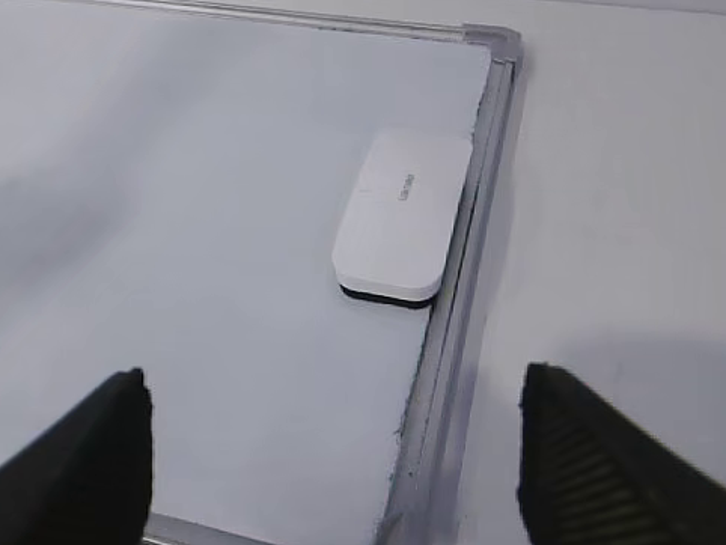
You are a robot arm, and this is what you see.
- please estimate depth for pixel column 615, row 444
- 3.7 in.
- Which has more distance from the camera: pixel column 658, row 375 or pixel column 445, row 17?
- Pixel column 445, row 17.
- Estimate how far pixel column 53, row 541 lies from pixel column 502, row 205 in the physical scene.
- 16.2 in.
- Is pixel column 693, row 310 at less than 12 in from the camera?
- No.
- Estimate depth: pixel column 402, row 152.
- 17.6 in.
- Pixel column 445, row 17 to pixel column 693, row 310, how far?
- 13.2 in.
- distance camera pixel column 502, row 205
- 18.5 in.
